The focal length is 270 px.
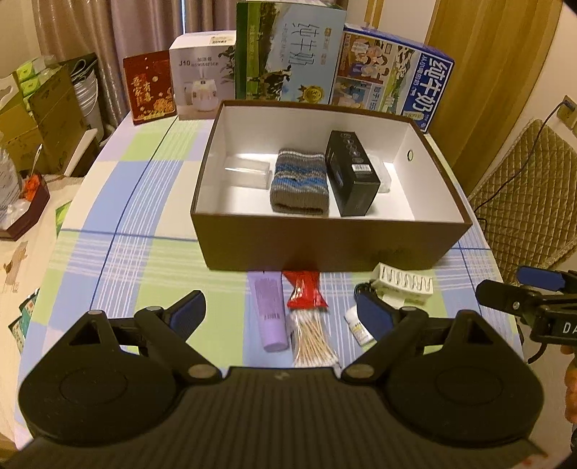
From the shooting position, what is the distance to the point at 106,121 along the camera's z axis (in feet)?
4.40

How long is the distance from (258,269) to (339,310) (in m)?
0.12

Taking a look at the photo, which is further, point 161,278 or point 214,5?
point 214,5

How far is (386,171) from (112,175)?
19.96 inches

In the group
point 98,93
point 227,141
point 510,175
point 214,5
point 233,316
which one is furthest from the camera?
point 98,93

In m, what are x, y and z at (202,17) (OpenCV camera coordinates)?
(-0.409, -1.086, 0.996)

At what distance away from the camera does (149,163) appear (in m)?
0.46

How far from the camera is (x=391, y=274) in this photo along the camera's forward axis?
1.054 feet

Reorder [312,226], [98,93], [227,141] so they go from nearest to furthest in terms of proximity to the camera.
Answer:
1. [312,226]
2. [227,141]
3. [98,93]

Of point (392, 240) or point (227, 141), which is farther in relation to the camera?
point (227, 141)

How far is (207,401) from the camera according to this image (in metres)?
0.05

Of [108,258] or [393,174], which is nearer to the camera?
[108,258]

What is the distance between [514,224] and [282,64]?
0.85 m

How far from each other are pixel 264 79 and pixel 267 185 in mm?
210

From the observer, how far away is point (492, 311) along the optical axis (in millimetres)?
334

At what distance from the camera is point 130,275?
33.2 centimetres

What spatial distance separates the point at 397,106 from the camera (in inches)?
21.92

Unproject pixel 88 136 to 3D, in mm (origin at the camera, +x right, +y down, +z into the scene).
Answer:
(-985, -484, 1042)

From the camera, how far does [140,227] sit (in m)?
0.38

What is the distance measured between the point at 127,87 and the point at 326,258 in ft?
1.73

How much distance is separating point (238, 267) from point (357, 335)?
171 millimetres

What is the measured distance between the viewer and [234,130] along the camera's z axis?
0.44 meters

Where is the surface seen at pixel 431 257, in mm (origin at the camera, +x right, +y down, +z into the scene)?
(213, 36, 348)
